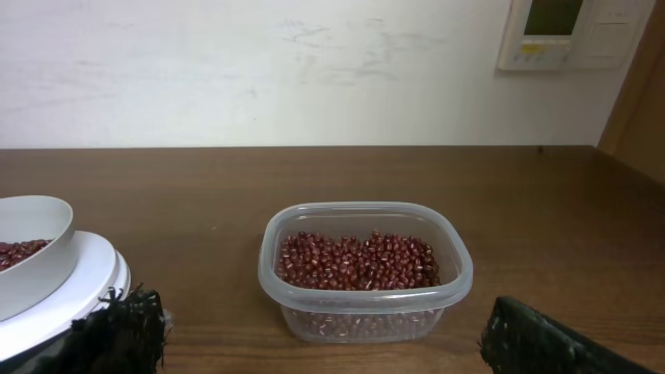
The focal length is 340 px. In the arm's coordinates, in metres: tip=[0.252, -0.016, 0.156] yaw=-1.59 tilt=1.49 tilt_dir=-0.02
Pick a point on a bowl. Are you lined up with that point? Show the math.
Bowl: pixel (393, 315)
Where the gripper would land, going straight down: below the picture
Error right in the picture ≈ 0.046 m
Error up in the picture ≈ 0.102 m
Picture right, in the arm's axes = (cos(yaw), sin(yaw)) = (cos(-1.59), sin(-1.59)) = (-0.019, -1.000)
Picture up, in the arm's axes = (-sin(yaw), cos(yaw)) = (1.000, -0.019)
Move = error right × picture right + error up × picture up = 0.046 × (-0.019, -1.000) + 0.102 × (1.000, -0.019) = (0.101, -0.048) m
Target = tip + move = (0.252, -0.016) + (0.101, -0.048) = (0.353, -0.064) m
Length of the move = √(0.101² + (-0.048)²) = 0.112 m
Lined up (within 0.02 m)? 0.112 ≥ 0.02, so no
